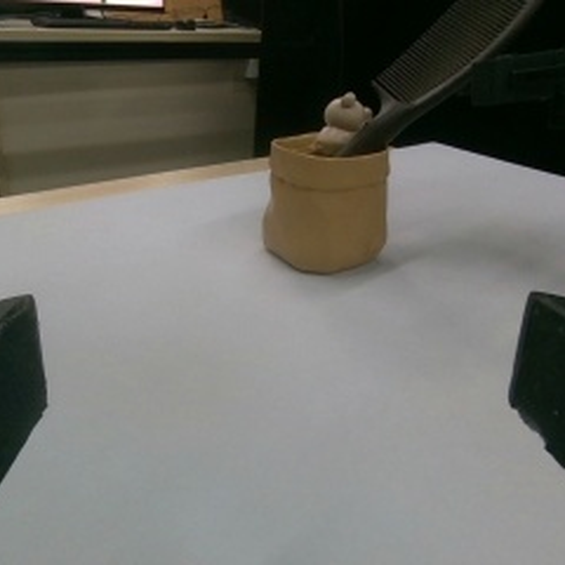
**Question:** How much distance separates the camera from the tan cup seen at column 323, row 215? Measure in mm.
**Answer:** About 314 mm

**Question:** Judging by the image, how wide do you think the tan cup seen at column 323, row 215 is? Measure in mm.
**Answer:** About 73 mm

